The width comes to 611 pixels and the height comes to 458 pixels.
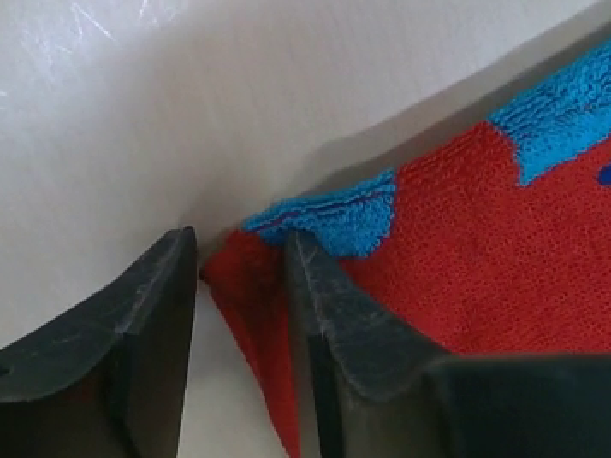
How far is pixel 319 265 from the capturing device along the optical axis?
117 mm

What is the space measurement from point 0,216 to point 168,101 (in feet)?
0.148

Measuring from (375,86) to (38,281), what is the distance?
0.087 metres

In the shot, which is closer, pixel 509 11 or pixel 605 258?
pixel 509 11

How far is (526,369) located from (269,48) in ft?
0.367

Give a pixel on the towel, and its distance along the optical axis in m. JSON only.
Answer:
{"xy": [534, 243], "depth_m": 0.158}

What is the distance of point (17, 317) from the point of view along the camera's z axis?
0.152 m

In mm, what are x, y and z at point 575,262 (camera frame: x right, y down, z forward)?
(62, 7, 160)

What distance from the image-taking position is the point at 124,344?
0.273ft

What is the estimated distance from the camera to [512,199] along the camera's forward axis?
0.502 ft

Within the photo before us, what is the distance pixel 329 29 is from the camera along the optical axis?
0.444ft

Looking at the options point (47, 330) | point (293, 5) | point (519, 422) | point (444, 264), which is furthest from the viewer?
point (444, 264)

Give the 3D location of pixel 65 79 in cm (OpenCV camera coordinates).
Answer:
(-5.0, -3.1, 13.3)

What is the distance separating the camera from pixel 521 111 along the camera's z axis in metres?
0.145

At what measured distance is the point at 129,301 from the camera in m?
0.098

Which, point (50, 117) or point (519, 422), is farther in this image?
point (50, 117)

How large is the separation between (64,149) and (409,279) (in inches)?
3.25

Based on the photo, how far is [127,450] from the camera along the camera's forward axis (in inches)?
3.21
